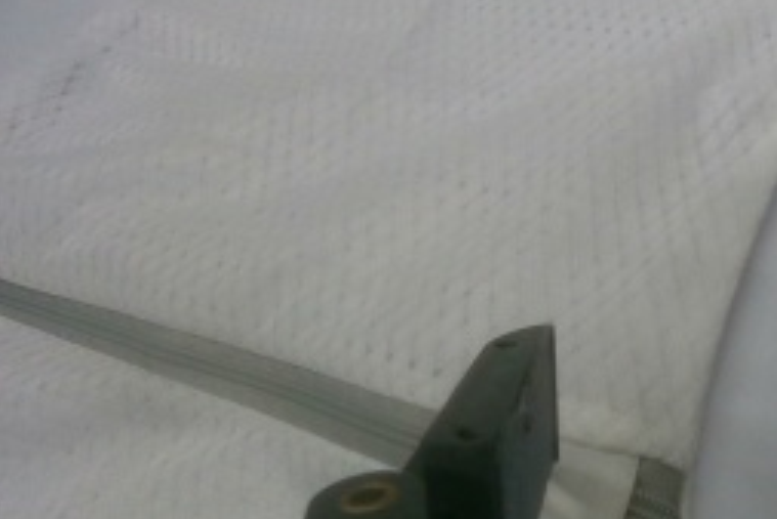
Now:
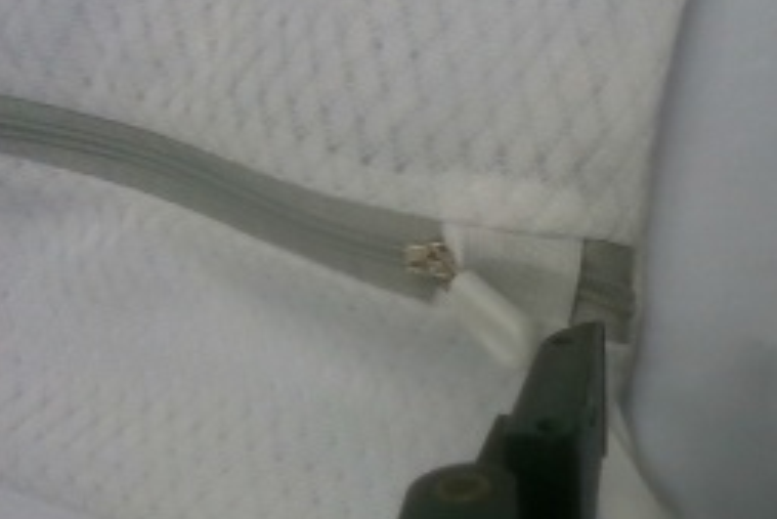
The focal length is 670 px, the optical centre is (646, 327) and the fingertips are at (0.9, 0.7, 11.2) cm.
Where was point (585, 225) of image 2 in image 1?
[642, 445]
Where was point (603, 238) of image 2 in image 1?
[657, 457]
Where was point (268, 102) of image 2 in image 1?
[395, 339]
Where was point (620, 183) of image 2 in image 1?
[676, 414]
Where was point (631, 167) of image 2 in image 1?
[686, 402]
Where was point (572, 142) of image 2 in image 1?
[638, 376]
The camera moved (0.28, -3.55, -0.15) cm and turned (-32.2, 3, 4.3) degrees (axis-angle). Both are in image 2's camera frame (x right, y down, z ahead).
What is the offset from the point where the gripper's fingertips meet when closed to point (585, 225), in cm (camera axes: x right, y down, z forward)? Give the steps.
Match in image 1: (642, 445)
Lens distortion: small
Without the rotation = (642, 445) rotated by (32.2, -3, -4.3) degrees = (599, 55)
Parallax in y = 55 - 225 = -170 px
Pixels from centre = 55 - 327 = -272 px
Depth = (focal length * move down - pixels from centre * move ahead) / parallax = (670 * (-3.55) - (-272) * (-0.15)) / (-170) = (-2378.5 - 40.8) / (-170) = -2419.3 / (-170) = 14.2 cm
Right of the camera = (x - centre x) * depth / focal length = (585 - 646) * 14.2 / 670 = -1.3 cm
Down from the camera = (y - centre y) * depth / focal length = (225 - 327) * 14.2 / 670 = -2.2 cm
Offset = (right, down, depth) - fingertips = (-1.3, -2.2, 14.2) - (0.9, 0.7, 11.2) = (-2.2, -2.9, 3.0) cm
Between the fingers? no
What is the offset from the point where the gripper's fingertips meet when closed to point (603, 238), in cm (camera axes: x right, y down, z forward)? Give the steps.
Match in image 1: (657, 457)
Lens distortion: small
Without the rotation = (657, 457) rotated by (32.2, -3, -4.3) degrees = (616, 67)
Parallax in y = 67 - 238 = -171 px
Pixels from centre = 67 - 327 = -260 px
Depth = (focal length * move down - pixels from centre * move ahead) / parallax = (670 * (-3.55) - (-260) * (-0.15)) / (-171) = (-2378.5 - 39) / (-171) = -2417.5 / (-171) = 14.1 cm
Right of the camera = (x - centre x) * depth / focal length = (603 - 646) * 14.1 / 670 = -0.9 cm
Down from the camera = (y - centre y) * depth / focal length = (238 - 327) * 14.1 / 670 = -1.9 cm
Offset = (right, down, depth) - fingertips = (-0.9, -1.9, 14.1) - (0.9, 0.7, 11.2) = (-1.8, -2.6, 2.9) cm
Between the fingers? no
